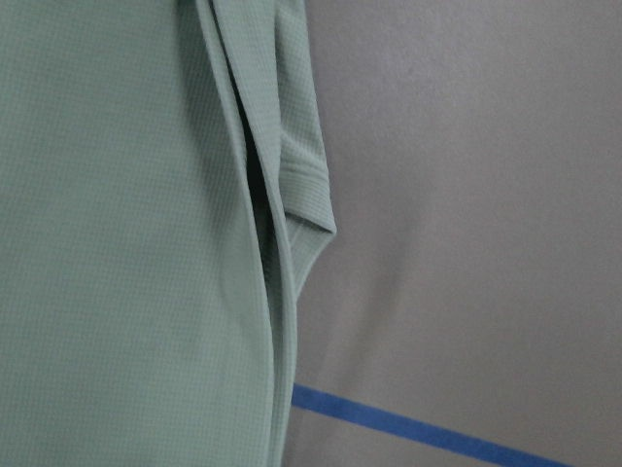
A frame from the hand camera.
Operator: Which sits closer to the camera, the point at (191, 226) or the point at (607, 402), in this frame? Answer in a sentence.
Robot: The point at (191, 226) is nearer the lens.
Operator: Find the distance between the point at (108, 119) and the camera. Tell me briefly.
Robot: Maybe 18.5 cm.
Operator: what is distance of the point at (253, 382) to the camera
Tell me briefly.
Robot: Roughly 19.2 cm.
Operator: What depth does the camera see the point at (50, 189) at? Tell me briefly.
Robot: Depth: 18.0 cm.
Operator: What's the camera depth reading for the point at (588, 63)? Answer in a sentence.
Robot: The depth is 22.7 cm.
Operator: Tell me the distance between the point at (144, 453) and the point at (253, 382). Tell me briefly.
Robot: About 5.3 cm.
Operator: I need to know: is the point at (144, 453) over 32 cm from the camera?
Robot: No.
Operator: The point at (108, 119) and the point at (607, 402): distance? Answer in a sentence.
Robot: That's roughly 27.9 cm.
